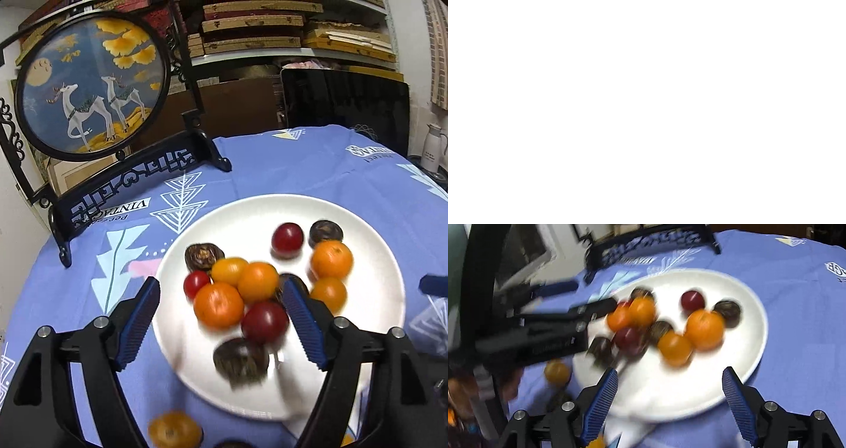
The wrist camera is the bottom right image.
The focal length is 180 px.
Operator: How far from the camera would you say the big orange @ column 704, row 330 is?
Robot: 19.4 centimetres
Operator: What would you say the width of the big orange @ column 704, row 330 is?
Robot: 4.5 centimetres
